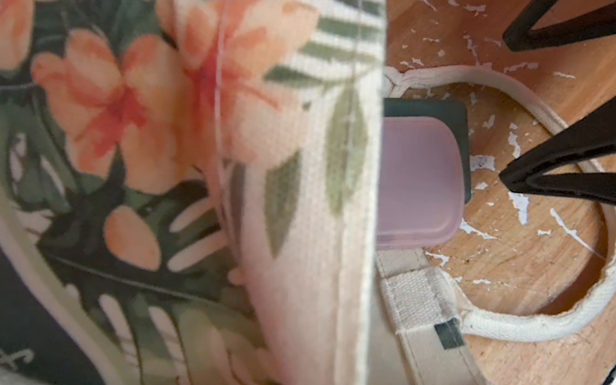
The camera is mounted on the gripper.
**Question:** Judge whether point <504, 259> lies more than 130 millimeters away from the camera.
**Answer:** yes

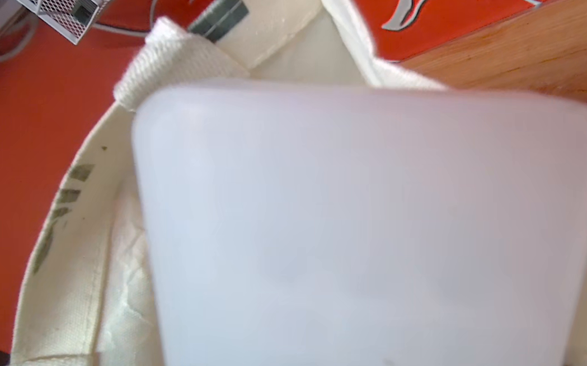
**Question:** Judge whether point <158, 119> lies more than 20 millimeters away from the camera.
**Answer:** yes

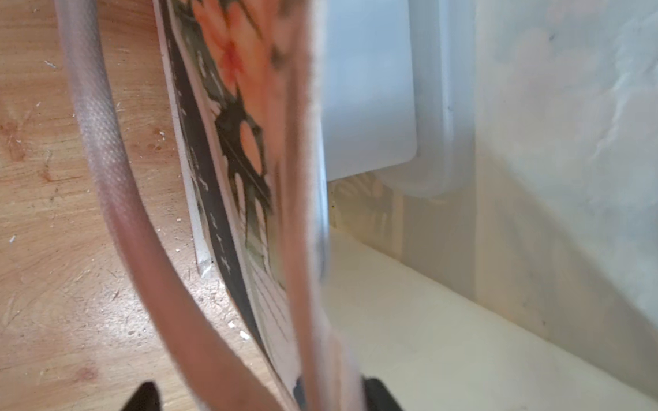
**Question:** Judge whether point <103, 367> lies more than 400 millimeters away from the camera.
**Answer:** no

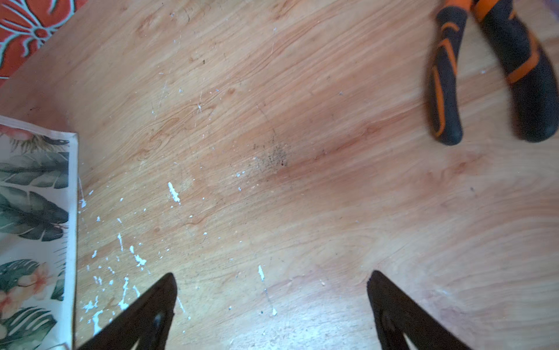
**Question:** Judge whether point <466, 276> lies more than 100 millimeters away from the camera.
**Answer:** yes

